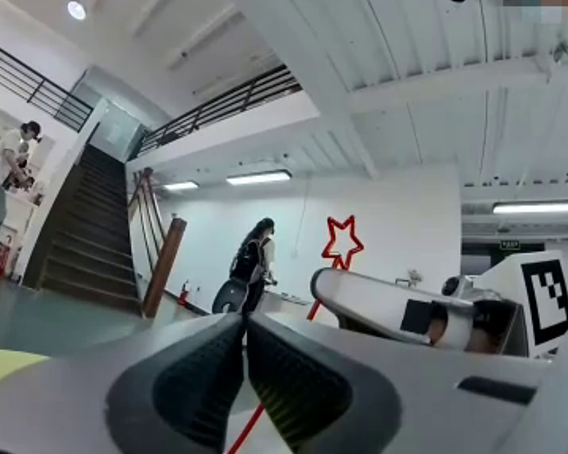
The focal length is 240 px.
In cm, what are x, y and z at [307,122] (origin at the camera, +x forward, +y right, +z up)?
(215.7, 24.7, 98.9)

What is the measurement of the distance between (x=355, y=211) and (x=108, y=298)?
3.064 m

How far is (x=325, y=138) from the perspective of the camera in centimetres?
270.1

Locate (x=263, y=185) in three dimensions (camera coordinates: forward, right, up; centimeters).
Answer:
(393.5, -33.6, 68.8)

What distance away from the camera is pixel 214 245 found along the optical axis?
4.052 metres

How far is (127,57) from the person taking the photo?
15.357ft

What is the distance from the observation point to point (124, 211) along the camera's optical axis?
11.956 ft

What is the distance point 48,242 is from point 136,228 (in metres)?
2.083

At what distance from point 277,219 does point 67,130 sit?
5271 millimetres

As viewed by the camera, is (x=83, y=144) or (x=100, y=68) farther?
(x=100, y=68)

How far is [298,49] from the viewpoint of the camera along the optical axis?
1.428m

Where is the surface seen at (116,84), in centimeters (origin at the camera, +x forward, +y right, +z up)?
(500.2, -469.1, 404.0)

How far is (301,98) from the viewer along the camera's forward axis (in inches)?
85.52

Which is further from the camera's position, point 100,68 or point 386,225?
point 100,68

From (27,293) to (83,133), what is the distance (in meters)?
1.695

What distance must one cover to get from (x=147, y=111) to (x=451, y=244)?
7951 millimetres

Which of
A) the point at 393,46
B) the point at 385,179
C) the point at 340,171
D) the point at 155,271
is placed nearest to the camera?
the point at 393,46

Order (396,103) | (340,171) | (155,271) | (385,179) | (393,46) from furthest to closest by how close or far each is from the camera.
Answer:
(340,171) > (385,179) > (155,271) > (396,103) > (393,46)

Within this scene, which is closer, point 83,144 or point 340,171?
point 83,144

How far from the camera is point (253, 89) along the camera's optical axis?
124.42 inches

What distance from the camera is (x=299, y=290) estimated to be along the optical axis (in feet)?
9.706

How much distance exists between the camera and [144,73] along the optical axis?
5.195m

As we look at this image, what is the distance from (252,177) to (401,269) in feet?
7.184
